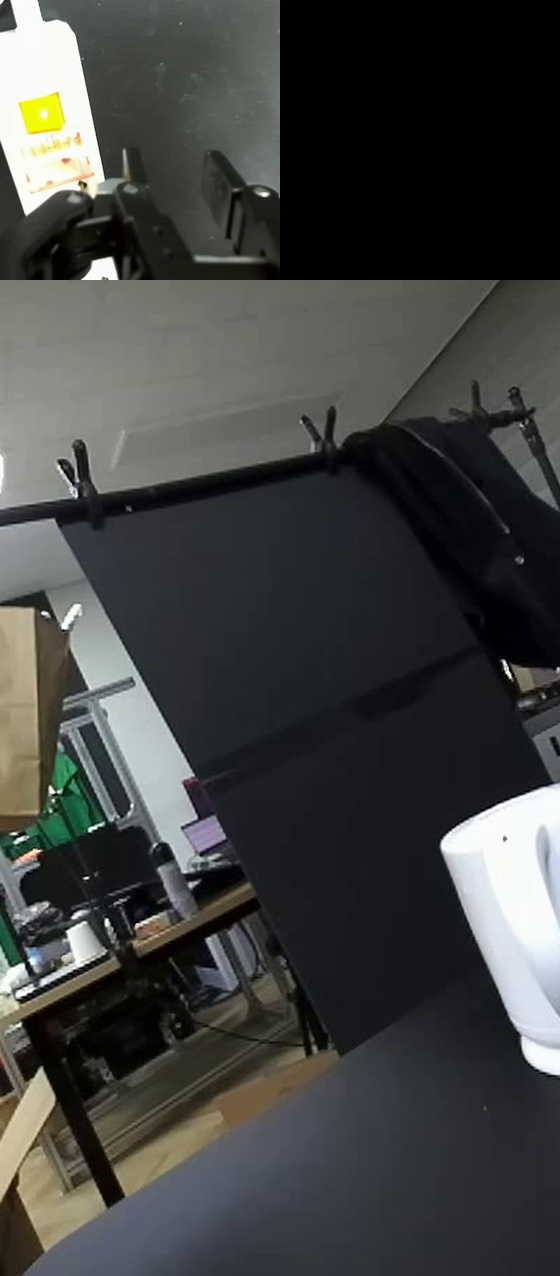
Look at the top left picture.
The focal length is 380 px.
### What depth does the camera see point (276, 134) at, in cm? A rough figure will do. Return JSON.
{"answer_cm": 30}

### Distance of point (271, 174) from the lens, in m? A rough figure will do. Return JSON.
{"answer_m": 0.32}

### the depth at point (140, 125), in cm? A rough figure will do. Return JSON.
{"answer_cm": 26}

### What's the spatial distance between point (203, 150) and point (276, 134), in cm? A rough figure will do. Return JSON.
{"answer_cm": 6}

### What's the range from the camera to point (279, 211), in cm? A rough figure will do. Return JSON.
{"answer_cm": 12}

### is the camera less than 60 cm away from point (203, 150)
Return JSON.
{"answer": true}

